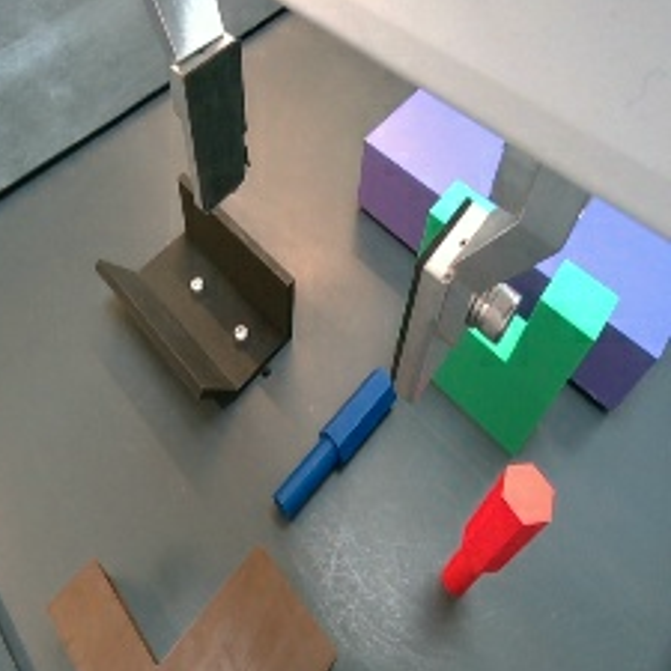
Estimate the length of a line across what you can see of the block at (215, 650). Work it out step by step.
Physical span ≈ 12.9 cm
Edges: (73, 661), (329, 642)
Span in pixels = √((329 - 73)² + (661 - 642)²) = 257 px
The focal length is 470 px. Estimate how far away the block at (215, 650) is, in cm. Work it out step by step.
Depth = focal length × physical span / span in pixels = 470 × 12.9 / 257 = 23.6 cm
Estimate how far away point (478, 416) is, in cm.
31.8
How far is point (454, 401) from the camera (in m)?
0.329
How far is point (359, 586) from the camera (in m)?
0.277
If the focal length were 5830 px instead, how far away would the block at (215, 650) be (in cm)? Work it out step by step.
Depth = focal length × physical span / span in pixels = 5830 × 12.9 / 257 = 292.6 cm
